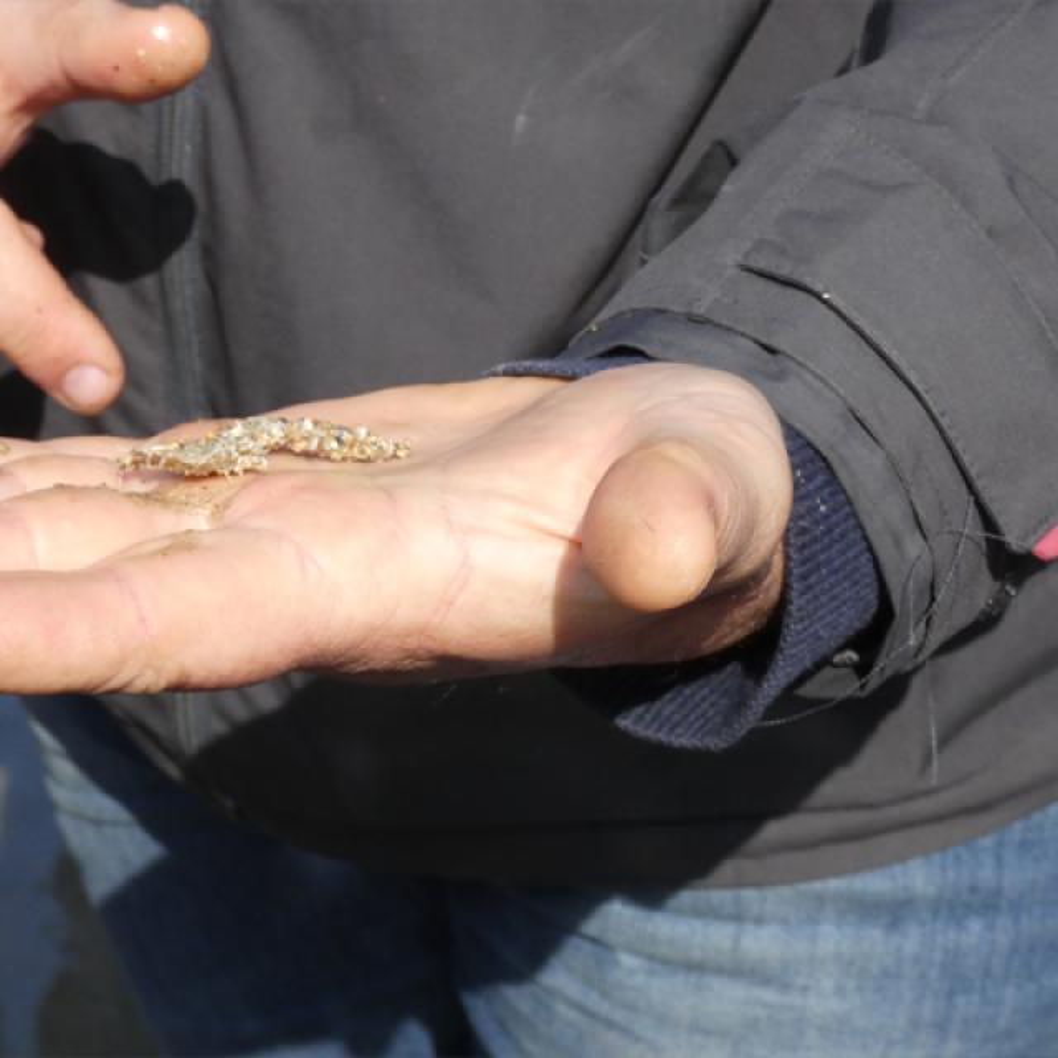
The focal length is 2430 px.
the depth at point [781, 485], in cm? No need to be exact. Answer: That's 43 cm.
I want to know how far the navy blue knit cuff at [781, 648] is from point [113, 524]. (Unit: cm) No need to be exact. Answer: Around 12 cm, point to point.
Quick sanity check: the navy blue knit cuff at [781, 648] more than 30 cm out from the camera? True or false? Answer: true
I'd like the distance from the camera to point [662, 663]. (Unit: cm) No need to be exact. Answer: Its depth is about 47 cm.
